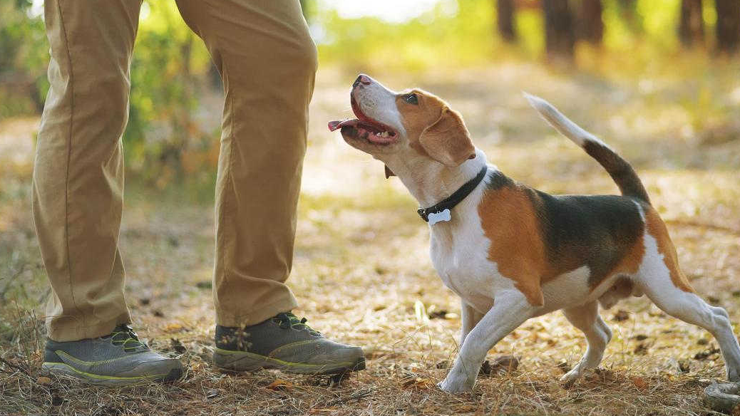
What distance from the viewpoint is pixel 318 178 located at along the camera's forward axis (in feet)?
30.2

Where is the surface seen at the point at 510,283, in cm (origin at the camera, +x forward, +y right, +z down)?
(321, 53, 29)

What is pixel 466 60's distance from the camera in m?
19.4

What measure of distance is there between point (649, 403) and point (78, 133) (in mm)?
2306

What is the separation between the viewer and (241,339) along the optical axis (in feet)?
11.2

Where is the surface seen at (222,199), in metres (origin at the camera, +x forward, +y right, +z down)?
(3.40, -0.59, -0.04)

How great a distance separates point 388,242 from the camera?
6536mm

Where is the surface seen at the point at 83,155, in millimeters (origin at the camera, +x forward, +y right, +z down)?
(3163, -1066, -195)

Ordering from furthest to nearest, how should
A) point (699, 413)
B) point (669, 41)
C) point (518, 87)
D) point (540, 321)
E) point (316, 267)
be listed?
point (669, 41) > point (518, 87) > point (316, 267) > point (540, 321) > point (699, 413)

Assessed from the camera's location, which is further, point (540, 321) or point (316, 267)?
point (316, 267)

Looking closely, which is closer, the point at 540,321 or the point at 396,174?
the point at 396,174

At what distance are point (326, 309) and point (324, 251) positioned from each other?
5.07 feet

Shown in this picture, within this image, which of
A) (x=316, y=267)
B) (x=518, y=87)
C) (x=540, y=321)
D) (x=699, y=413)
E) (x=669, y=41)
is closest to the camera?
(x=699, y=413)

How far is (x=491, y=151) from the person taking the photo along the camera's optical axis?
9880mm

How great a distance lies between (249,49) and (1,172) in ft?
19.6

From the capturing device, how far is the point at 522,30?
94.7 ft

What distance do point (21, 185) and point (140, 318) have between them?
3.96m

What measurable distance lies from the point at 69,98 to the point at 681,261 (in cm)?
386

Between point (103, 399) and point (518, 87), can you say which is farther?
point (518, 87)

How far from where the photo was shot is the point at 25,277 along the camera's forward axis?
194 inches

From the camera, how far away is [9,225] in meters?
6.36

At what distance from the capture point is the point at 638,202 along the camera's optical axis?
3.75 meters

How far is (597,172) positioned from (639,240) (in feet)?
15.5
